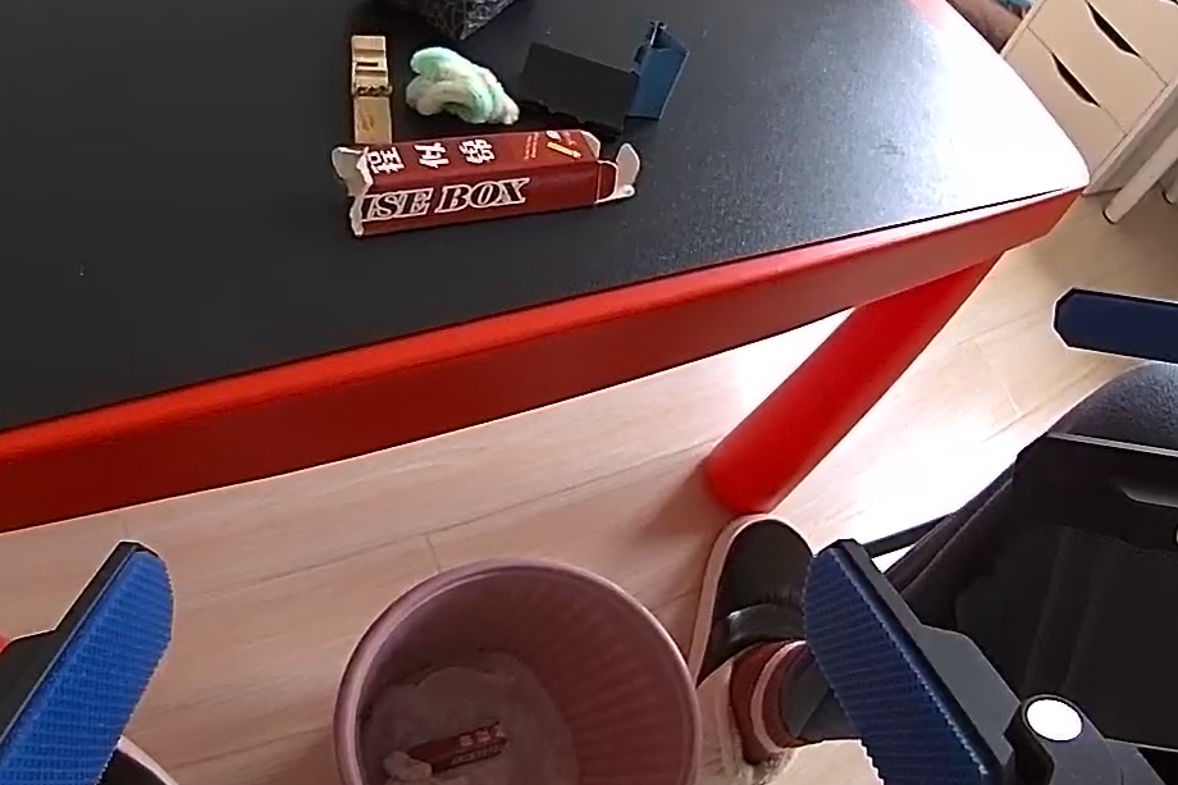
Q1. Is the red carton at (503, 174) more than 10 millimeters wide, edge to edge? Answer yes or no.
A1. Yes.

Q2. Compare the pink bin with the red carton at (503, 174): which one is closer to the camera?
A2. red carton

